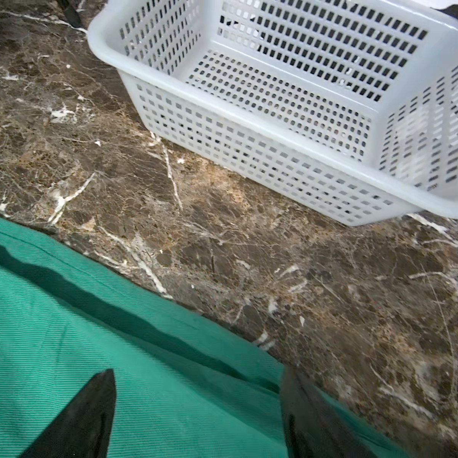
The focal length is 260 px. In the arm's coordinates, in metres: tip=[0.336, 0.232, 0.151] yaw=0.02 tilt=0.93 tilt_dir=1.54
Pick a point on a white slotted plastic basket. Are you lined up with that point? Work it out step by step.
White slotted plastic basket: at (267, 158)
Spot straight below the gripper: (184, 376)
Offset right in the image ~ 0.070 m
Offset up in the image ~ 0.169 m
Image right, in the arm's axes = (cos(yaw), sin(yaw)) = (cos(0.02), sin(0.02)) = (1.000, 0.020)
Image up, in the arm's axes = (-sin(yaw), cos(yaw)) = (-0.020, 1.000)
Move = offset right * image right + offset up * image up = 0.070 * (1.000, 0.020) + 0.169 * (-0.020, 1.000) = (0.067, 0.170) m
New position = tip + move = (0.336, 0.232) + (0.067, 0.170) = (0.403, 0.402) m
Distance to move = sqrt(0.067**2 + 0.170**2) = 0.183 m
Lined up (within 0.02 m)? 0.183 >= 0.02, so no
